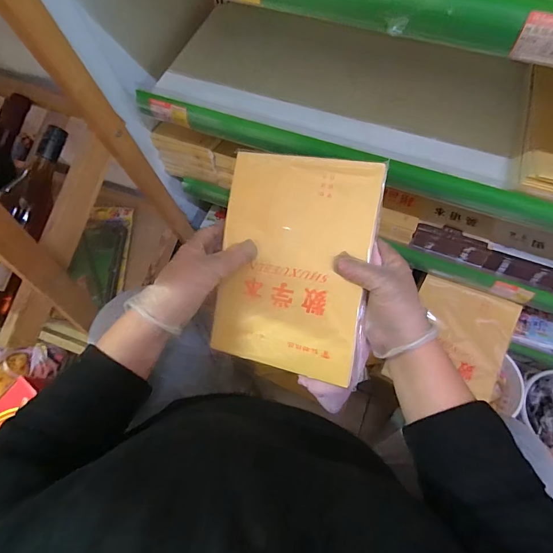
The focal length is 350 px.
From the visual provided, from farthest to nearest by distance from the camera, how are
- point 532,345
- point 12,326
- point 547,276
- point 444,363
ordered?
point 532,345 > point 547,276 > point 12,326 > point 444,363

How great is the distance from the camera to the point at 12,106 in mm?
578

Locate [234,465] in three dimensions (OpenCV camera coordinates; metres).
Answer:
(-0.028, 0.134, 0.263)

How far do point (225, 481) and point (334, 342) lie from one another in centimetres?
18.8

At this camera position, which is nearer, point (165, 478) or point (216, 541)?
point (216, 541)

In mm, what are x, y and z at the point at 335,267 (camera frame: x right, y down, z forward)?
(68, -12, 391)

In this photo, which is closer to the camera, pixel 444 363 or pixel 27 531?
pixel 27 531

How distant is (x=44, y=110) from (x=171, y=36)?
0.817ft

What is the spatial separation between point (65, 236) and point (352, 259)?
43.8cm

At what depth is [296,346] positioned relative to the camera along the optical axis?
0.408 m

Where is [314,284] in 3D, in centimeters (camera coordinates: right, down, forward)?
(4.5, 0.8, 40.0)

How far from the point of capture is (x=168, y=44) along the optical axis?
0.626 m

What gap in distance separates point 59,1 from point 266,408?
1.890 ft

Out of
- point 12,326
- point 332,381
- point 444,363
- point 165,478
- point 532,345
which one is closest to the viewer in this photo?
point 165,478

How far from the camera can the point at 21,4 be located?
374 mm

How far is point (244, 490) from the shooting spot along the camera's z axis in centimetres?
24.6

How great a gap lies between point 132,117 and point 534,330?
932 millimetres

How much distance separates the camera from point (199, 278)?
403mm

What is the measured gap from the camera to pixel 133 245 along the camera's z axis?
0.880 m

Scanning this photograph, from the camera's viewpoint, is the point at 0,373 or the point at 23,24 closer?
the point at 23,24

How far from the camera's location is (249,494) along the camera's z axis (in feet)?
0.806

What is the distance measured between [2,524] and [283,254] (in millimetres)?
310

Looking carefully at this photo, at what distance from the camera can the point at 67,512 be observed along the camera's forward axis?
21.0 cm
